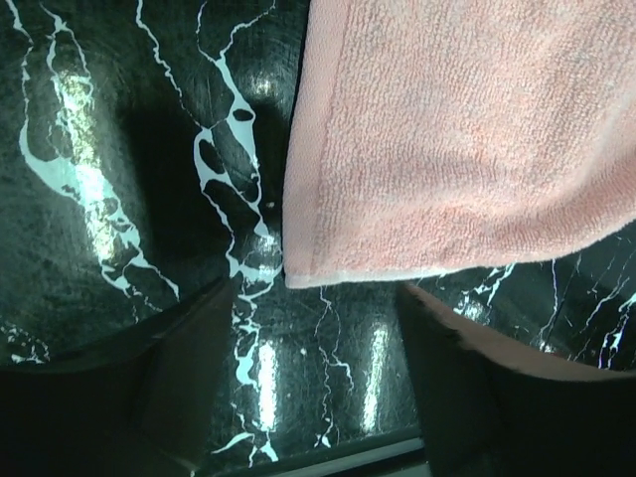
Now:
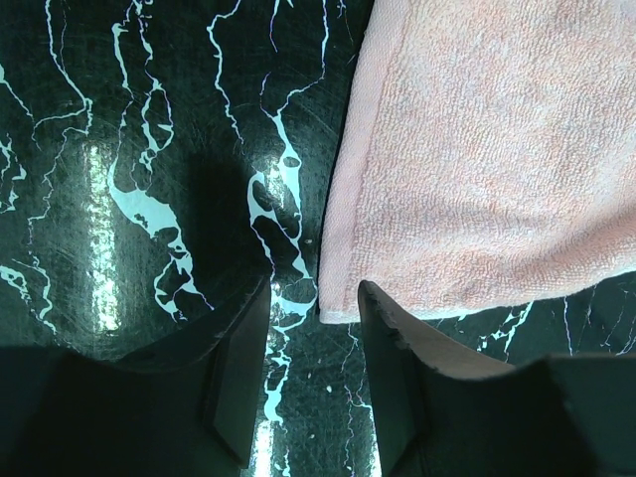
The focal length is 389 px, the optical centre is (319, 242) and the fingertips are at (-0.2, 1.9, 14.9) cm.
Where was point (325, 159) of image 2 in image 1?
[283, 109]
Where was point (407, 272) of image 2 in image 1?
[381, 231]
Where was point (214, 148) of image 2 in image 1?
[146, 103]
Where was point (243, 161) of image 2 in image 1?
[185, 117]
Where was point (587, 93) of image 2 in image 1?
[613, 13]
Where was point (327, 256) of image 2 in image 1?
[289, 219]
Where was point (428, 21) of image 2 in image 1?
out of view
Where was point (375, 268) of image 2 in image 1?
[344, 229]
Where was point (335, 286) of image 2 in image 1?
[301, 250]
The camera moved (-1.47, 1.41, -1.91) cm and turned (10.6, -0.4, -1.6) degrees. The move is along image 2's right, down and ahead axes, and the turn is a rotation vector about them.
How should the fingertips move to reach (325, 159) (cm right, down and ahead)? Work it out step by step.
Same point in image 1: (283, 109)
Lens distortion: small
Corrected for the turn = (283, 109) rotated by (-10.6, 0.4, 1.6) degrees = (290, 185)
Disparity in x = 290 − 325 = -35 px
Pixels from centre = 290 − 319 = -29 px
Depth = (focal length × move right − pixels from centre × move ahead) / disparity = (389 × (-1.47) − (-29) × (-1.91)) / (-35) = (-571.83 − 55.39) / (-35) = -627.22 / (-35) = 17.9 cm
Right of the camera = (x − centre x) × depth / focal length = (325 − 319) × 17.9 / 389 = 0.3 cm
Down from the camera = (y − centre y) × depth / focal length = (159 − 242) × 17.9 / 389 = -3.8 cm
From the fingertips = (right, down, depth) − fingertips = (0.3, -3.8, 17.9) − (-0.2, 1.9, 14.9) = (0.5, -5.7, 3.0) cm
Between the fingers? no
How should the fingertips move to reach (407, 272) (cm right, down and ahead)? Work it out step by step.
Same point in image 1: (381, 231)
Lens distortion: small
Corrected for the turn = (381, 231) rotated by (-10.6, 0.4, 1.6) degrees = (384, 305)
Disparity in y = 305 − 272 = 33 px
Pixels from centre = 305 − 242 = 63 px
Depth = (focal length × move down − pixels from centre × move ahead) / disparity = (389 × 1.41 − 63 × (-1.91)) / 33 = (548.49 − (-120.33)) / 33 = 668.82 / 33 = 20.3 cm
Right of the camera = (x − centre x) × depth / focal length = (407 − 319) × 20.3 / 389 = 4.6 cm
Down from the camera = (y − centre y) × depth / focal length = (272 − 242) × 20.3 / 389 = 1.6 cm
From the fingertips = (right, down, depth) − fingertips = (4.6, 1.6, 20.3) − (-0.2, 1.9, 14.9) = (4.8, -0.3, 5.4) cm
Between the fingers? no
